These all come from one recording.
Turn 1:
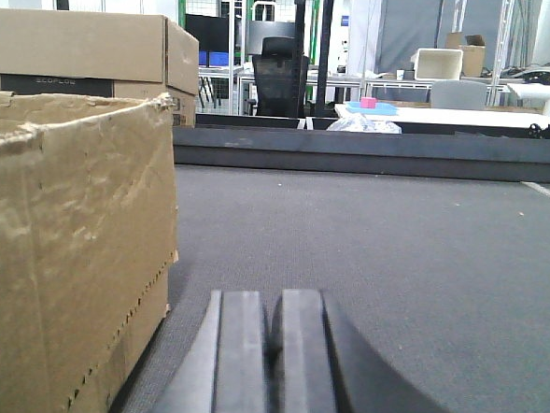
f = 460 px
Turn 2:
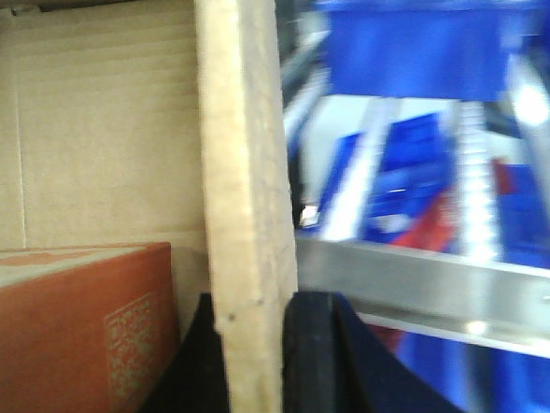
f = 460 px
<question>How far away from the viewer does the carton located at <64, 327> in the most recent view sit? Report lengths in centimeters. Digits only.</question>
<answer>12.8</answer>
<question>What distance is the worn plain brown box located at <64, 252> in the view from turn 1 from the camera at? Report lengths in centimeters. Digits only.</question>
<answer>21.1</answer>
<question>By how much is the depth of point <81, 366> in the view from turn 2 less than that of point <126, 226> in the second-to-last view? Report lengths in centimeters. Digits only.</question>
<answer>15.8</answer>
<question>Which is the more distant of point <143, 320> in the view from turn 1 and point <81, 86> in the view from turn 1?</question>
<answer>point <81, 86> in the view from turn 1</answer>
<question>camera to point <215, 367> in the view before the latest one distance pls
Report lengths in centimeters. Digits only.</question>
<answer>8.5</answer>
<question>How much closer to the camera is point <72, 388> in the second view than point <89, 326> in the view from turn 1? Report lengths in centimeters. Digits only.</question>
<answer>11.9</answer>
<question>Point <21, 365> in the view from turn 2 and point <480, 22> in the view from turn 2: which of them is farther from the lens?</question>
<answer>point <480, 22> in the view from turn 2</answer>
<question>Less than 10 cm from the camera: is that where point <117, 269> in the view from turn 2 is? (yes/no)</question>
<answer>no</answer>
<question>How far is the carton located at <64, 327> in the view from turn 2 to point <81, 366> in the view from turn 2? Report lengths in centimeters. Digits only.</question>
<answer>1.5</answer>
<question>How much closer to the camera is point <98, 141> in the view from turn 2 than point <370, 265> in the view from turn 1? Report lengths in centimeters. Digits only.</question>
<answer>28.2</answer>
